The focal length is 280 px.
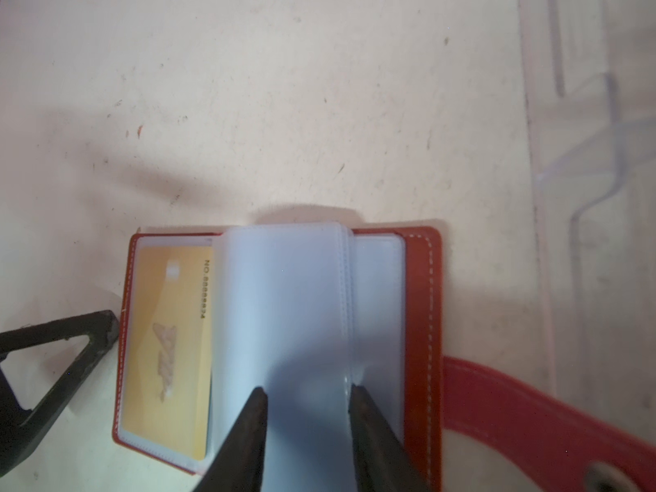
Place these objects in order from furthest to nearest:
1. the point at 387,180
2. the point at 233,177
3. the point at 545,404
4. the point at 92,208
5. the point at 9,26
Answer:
the point at 9,26, the point at 92,208, the point at 233,177, the point at 387,180, the point at 545,404

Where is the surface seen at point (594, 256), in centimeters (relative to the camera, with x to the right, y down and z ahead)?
(7.6, 0.3, 8.6)

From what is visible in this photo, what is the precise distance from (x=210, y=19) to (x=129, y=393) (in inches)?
7.72

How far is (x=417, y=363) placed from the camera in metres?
0.095

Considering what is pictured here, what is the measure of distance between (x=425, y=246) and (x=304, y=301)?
4.7 centimetres

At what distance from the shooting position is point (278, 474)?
0.328ft

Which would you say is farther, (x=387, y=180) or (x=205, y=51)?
(x=205, y=51)

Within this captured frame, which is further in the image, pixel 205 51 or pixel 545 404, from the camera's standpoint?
pixel 205 51

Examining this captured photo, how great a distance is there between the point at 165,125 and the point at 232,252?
0.326 ft

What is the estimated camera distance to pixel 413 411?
0.305 ft

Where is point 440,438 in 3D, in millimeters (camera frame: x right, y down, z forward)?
(35, 57, 91)

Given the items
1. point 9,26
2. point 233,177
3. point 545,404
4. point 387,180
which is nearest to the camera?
point 545,404

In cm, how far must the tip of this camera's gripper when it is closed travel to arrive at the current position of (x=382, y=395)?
2.8

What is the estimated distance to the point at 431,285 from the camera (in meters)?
0.098

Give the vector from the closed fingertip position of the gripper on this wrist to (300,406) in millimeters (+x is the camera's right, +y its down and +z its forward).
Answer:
(-1, 5, 7)

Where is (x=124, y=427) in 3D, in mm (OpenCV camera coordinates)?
(-103, 86, 131)

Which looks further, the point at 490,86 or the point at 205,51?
the point at 205,51

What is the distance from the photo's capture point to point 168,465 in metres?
0.130

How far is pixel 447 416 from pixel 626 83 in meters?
0.108

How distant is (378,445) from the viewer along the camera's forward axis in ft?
0.224

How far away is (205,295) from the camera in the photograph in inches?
4.83

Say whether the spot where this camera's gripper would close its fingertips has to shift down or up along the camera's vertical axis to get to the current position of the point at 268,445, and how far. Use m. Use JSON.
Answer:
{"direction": "down", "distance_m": 0.020}

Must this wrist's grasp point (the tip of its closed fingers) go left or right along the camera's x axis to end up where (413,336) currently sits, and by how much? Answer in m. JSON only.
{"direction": "right", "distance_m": 0.038}

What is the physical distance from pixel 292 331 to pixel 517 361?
0.073 metres

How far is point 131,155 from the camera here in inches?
6.39

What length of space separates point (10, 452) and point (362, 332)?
18.2cm

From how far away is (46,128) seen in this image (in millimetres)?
206
